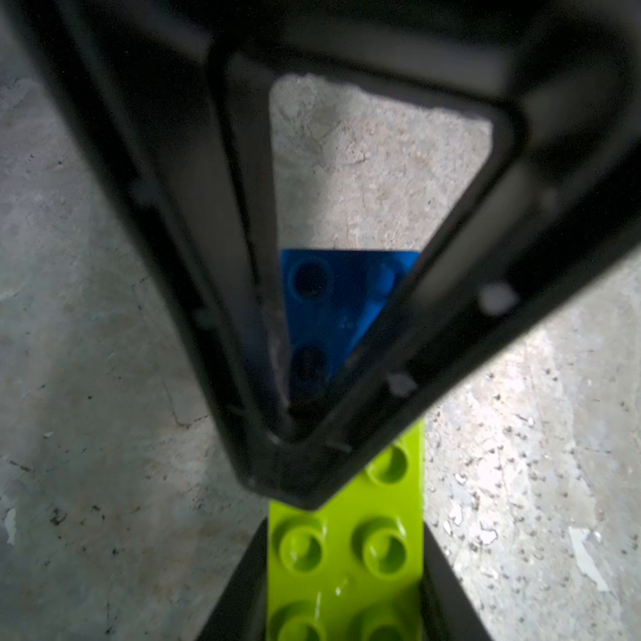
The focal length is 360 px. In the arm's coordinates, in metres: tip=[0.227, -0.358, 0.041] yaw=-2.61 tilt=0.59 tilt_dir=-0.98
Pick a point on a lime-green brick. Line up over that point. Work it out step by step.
Lime-green brick: at (346, 567)
Going straight down, the gripper lands at: (338, 530)
Error right in the image ≈ 0.002 m
Error up in the image ≈ 0.002 m
Image right, in the arm's axes = (cos(yaw), sin(yaw)) = (cos(-2.61), sin(-2.61)) = (-0.862, -0.507)
Image up, in the arm's axes = (-sin(yaw), cos(yaw)) = (0.507, -0.862)
Move = error right × image right + error up × image up = 0.002 × (-0.862, -0.507) + 0.002 × (0.507, -0.862) = (-0.001, -0.003) m
Target = tip + move = (0.227, -0.358) + (-0.001, -0.003) = (0.226, -0.361) m
Length of the move = √((-0.001)² + (-0.003)²) = 0.003 m
Lined up before moving (within 0.02 m)? 0.003 < 0.02, so yes
